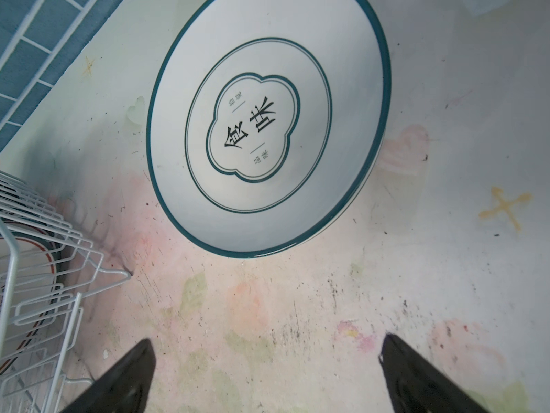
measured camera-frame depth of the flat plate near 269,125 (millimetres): 194
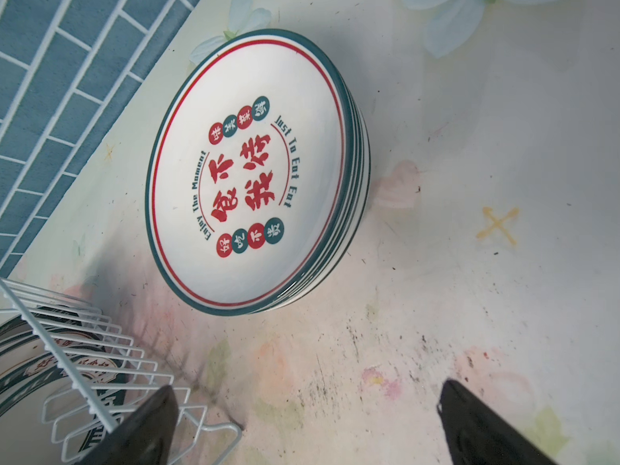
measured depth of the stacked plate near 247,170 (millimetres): 219
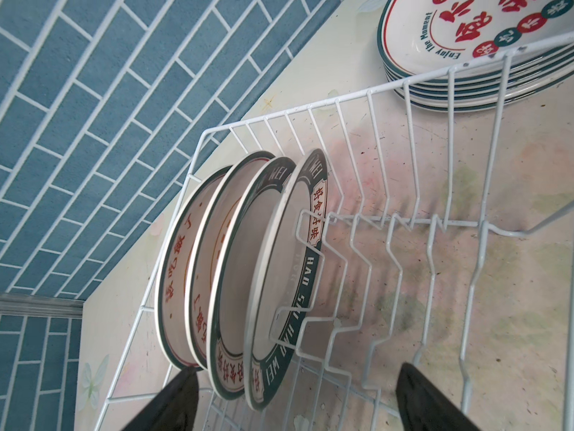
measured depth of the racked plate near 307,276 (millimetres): 253
